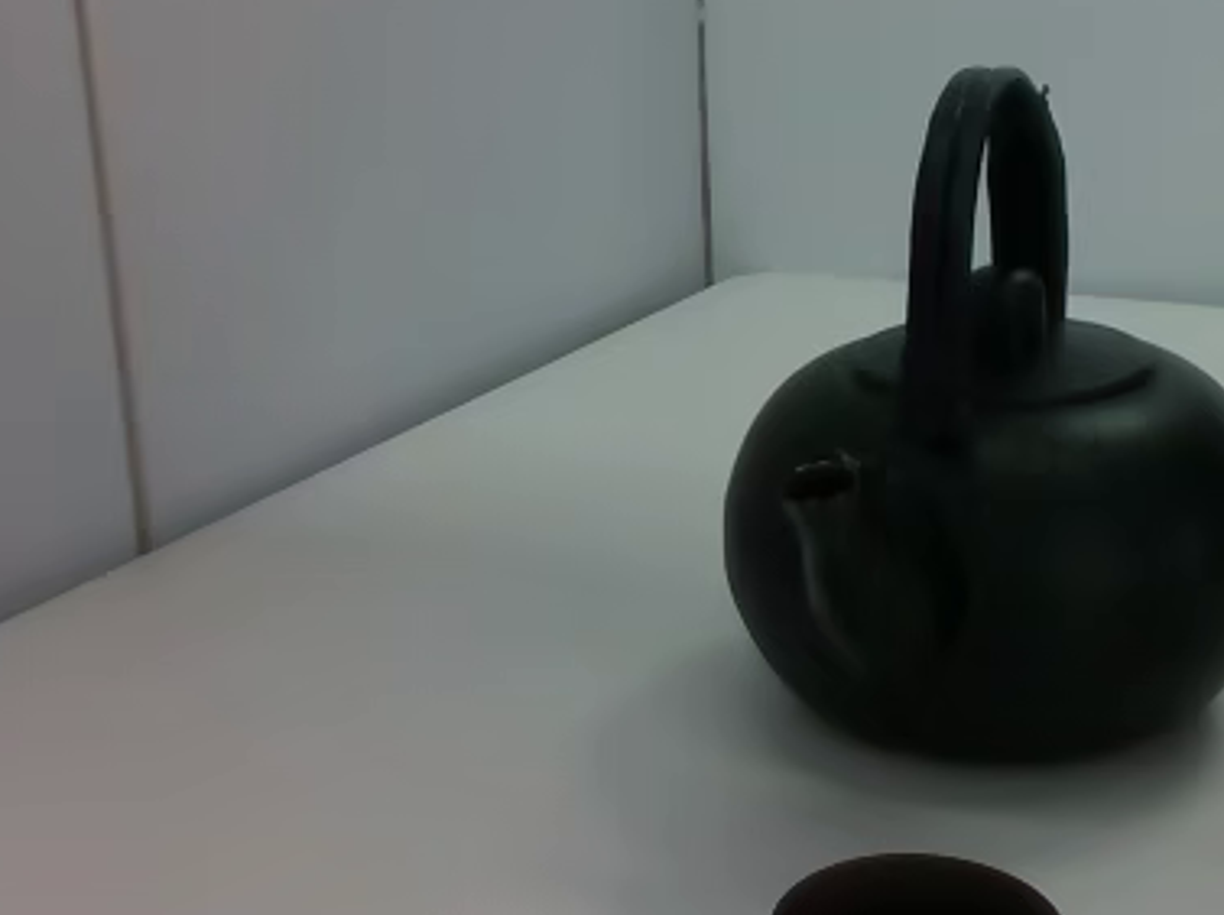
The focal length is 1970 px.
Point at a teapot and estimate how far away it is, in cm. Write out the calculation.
Position in the image: (1001, 517)
Edge pixels: (739, 604), (1152, 347)
Apparent size = sqrt((1152 - 739)^2 + (604 - 347)^2) = 486 px
Actual size: about 11.4 cm
Distance from the camera = focal length * actual size / apparent size = 1970 * 11.4 / 486 = 46.2 cm
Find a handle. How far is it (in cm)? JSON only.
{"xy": [995, 108], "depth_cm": 44.7}
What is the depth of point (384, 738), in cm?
48.3
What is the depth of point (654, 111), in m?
0.895
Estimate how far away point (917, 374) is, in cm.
43.0
